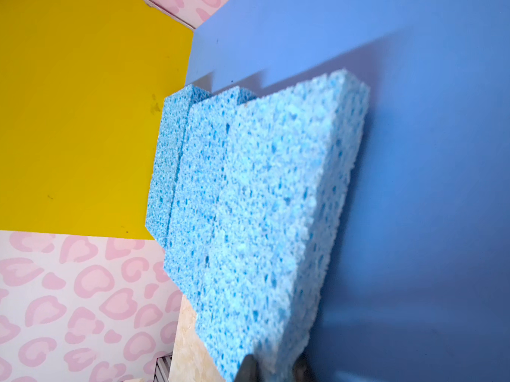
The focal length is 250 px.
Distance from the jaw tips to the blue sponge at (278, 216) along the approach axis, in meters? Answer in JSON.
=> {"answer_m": 0.016}
